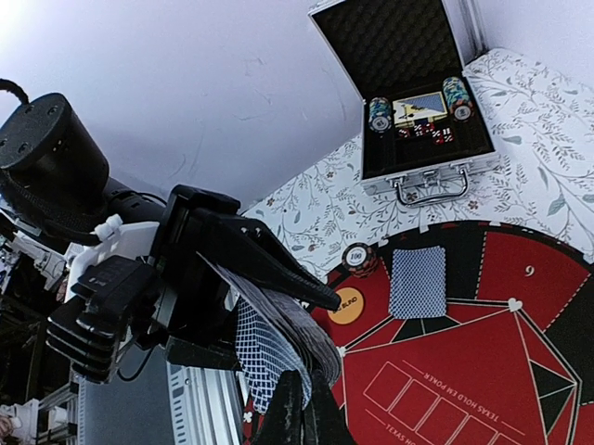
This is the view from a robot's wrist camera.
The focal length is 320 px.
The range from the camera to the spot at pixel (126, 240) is 13 centimeters.
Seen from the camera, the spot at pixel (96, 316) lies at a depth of 8 centimeters.
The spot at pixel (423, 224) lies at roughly 39 centimeters from the camera.
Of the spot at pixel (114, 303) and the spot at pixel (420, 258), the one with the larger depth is the spot at pixel (420, 258).
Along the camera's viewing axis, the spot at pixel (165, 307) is 15 centimeters out.
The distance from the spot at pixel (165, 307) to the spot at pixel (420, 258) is 31 centimeters.
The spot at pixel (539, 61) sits 42 centimeters from the camera.
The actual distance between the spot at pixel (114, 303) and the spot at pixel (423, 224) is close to 38 centimeters.
